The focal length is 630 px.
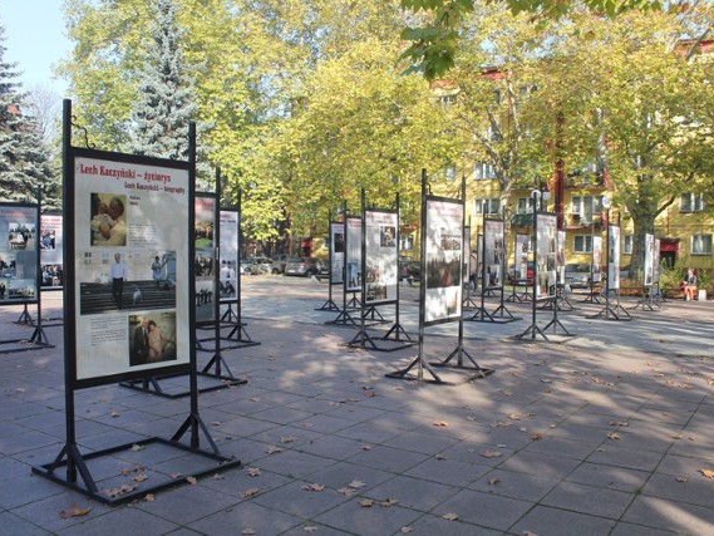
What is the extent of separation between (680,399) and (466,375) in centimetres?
289

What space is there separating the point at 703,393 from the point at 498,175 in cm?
2671

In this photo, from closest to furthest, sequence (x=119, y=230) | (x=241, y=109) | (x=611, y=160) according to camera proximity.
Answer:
(x=119, y=230), (x=611, y=160), (x=241, y=109)

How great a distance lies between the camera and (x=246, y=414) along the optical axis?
7.27 meters

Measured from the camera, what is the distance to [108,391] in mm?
8473

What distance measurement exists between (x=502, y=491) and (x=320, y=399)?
3.48 meters

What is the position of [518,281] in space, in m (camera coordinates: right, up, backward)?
(5.78, -0.49, -22.55)

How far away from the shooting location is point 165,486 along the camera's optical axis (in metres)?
4.95

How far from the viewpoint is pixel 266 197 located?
41150 mm

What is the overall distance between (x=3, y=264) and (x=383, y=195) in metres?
23.6

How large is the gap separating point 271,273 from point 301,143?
47.1 feet

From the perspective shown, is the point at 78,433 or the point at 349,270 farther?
the point at 349,270

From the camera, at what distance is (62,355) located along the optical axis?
36.4 ft

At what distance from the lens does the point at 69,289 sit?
483 cm

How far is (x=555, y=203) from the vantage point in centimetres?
4995

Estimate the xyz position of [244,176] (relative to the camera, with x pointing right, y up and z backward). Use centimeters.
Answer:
(-695, 564, -3884)

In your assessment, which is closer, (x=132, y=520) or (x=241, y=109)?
(x=132, y=520)

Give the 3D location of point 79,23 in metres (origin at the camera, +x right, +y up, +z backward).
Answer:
(-19.34, 17.06, -43.98)

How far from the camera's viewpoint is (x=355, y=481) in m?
5.14

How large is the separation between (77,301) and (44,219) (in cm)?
1156

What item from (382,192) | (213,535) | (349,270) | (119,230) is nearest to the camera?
(213,535)

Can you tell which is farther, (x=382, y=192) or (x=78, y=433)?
(x=382, y=192)

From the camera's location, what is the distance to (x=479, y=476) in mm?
5267
